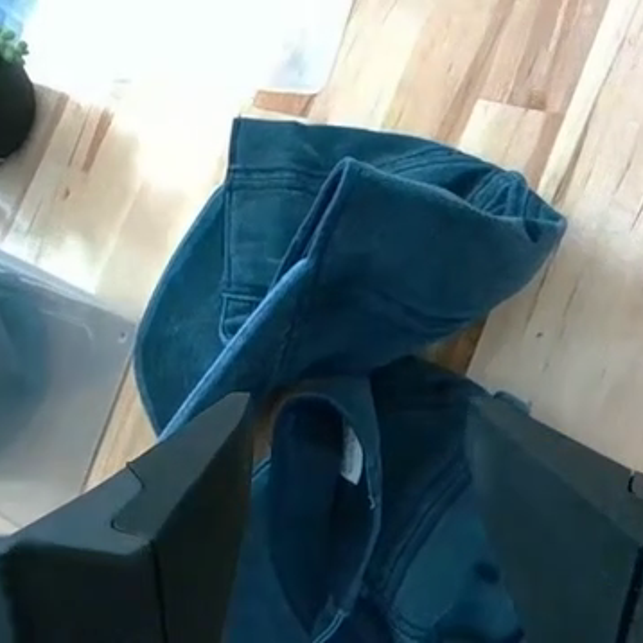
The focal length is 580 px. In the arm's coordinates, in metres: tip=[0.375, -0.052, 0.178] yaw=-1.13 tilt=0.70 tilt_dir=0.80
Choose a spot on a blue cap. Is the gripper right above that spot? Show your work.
Blue cap: at (349, 304)
Spot straight below the gripper: (442, 469)
Offset right in the image ~ -0.023 m
Offset up in the image ~ 0.053 m
Image right, in the arm's axes = (cos(yaw), sin(yaw)) = (cos(-1.13), sin(-1.13)) = (0.427, -0.904)
Image up, in the arm's axes = (-sin(yaw), cos(yaw)) = (0.904, 0.427)
Move = offset right * image right + offset up * image up = -0.023 * (0.427, -0.904) + 0.053 * (0.904, 0.427) = (0.038, 0.043) m
Target = tip + move = (0.375, -0.052) + (0.038, 0.043) = (0.413, -0.009) m
Distance to move = sqrt(0.038**2 + 0.043**2) = 0.057 m
Lined up (within 0.02 m)? 0.057 >= 0.02, so no
